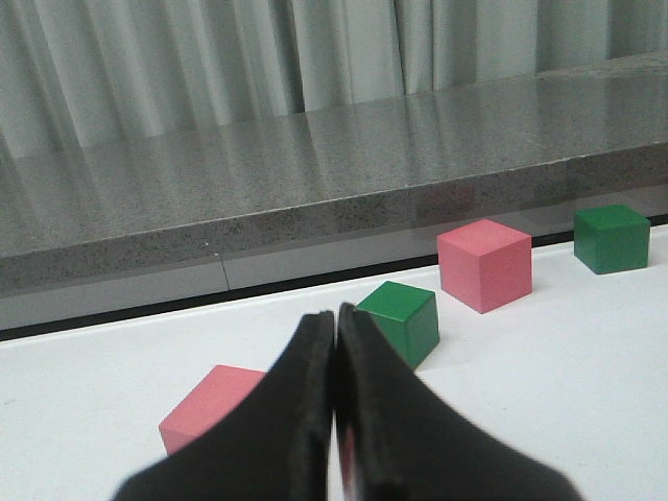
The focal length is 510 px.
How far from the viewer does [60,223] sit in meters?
0.60

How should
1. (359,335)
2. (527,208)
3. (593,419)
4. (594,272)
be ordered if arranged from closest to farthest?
(359,335), (593,419), (594,272), (527,208)

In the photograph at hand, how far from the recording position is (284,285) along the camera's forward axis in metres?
0.58

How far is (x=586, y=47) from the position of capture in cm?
116.1

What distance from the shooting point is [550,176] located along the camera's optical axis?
0.54 metres

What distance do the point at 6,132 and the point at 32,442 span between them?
0.89m

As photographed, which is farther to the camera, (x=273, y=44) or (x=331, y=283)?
(x=273, y=44)

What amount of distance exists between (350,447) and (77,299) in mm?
546

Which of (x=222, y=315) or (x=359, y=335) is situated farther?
(x=222, y=315)

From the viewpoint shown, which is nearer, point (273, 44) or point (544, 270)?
point (544, 270)

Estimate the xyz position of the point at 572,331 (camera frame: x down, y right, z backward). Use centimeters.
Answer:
(8.6, 19.7, -42.8)

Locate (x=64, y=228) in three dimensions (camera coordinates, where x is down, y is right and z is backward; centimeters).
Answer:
(0.1, -30.6, -58.3)

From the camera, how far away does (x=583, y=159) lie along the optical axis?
1.742ft

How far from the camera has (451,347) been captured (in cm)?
43.5

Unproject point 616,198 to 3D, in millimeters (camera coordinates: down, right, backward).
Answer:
(-31, 302, -553)

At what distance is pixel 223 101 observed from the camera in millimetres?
1111

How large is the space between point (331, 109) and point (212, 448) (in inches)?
42.69

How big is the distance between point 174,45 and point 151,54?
56 millimetres

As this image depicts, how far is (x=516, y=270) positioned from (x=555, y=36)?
2.985ft

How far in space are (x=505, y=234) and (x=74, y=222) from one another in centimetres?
47.4

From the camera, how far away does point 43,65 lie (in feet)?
3.50

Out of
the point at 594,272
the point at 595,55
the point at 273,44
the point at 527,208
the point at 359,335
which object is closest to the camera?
the point at 359,335

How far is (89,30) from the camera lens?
1.06m
